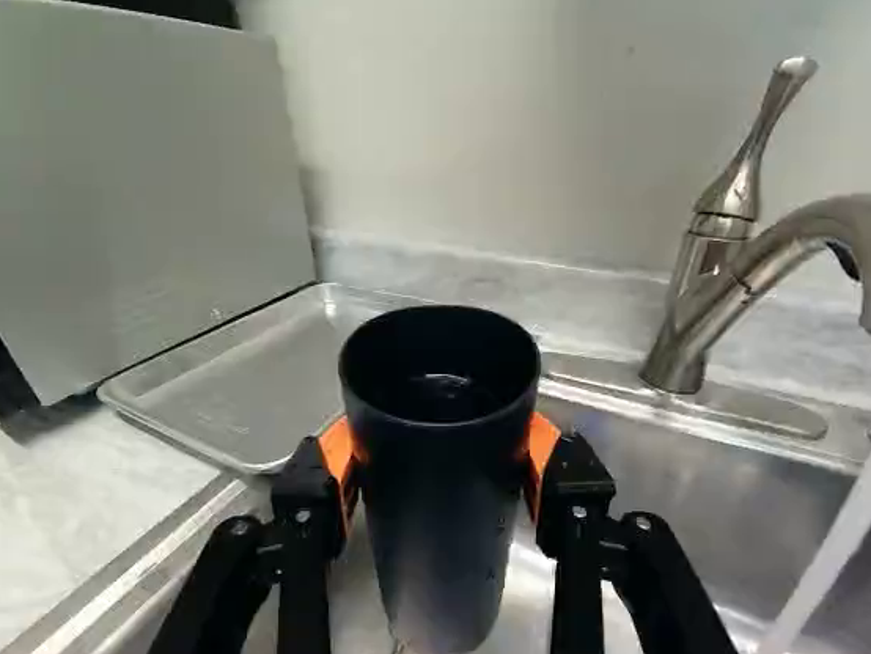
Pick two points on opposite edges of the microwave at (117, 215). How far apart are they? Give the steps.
Physical size ~ 30.9 cm
Opposite edges: (117, 10), (117, 371)
Apparent size = 371 - 10 = 361 px
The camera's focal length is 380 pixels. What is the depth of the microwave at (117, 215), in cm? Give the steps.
Distance from the camera = focal length * physical size / apparent size = 380 * 30.9 / 361 = 32.5 cm
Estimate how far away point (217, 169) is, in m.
0.40
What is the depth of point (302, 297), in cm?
54.9
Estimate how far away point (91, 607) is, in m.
0.20
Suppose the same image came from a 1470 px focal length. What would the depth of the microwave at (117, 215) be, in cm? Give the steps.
Distance from the camera = focal length * physical size / apparent size = 1470 * 30.9 / 361 = 125.8 cm
